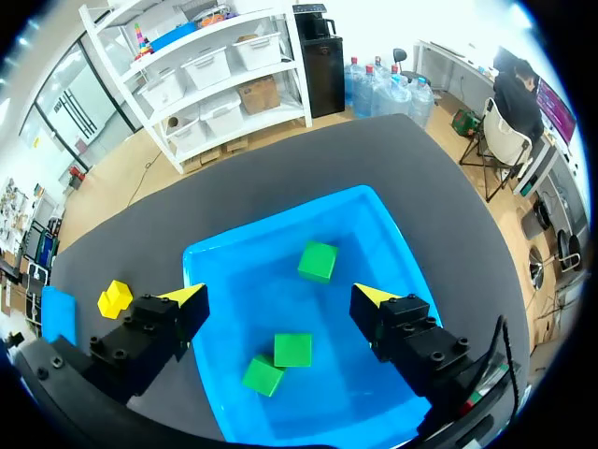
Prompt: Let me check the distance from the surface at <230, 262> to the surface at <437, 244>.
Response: 230 mm

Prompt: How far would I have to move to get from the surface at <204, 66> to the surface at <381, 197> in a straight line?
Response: 1257 mm

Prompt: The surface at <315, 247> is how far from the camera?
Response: 174 mm

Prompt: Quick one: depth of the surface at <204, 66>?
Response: 853 mm

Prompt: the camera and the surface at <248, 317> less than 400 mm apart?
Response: Yep

